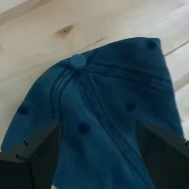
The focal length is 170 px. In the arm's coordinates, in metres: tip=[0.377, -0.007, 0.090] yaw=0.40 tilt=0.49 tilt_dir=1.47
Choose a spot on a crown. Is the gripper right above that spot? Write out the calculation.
Crown: pixel (93, 120)
Going straight down, the gripper lands at: (79, 120)
Gap right in the picture: about 0.014 m
Gap up in the picture: about 0.000 m
Picture right, in the arm's axes = (cos(yaw), sin(yaw)) = (cos(0.40), sin(0.40)) = (0.921, 0.389)
Picture up, in the arm's axes = (-sin(yaw), cos(yaw)) = (-0.389, 0.921)
Move = gap right * picture right + gap up * picture up = 0.014 * (0.921, 0.389) + 0.000 * (-0.389, 0.921) = (0.013, 0.005) m
Target = tip + move = (0.377, -0.007) + (0.013, 0.005) = (0.390, -0.002) m
Length of the move = sqrt(0.013^2 + 0.005^2) = 0.014 m
Lined up (within 0.02 m)? 0.014 < 0.02, so yes
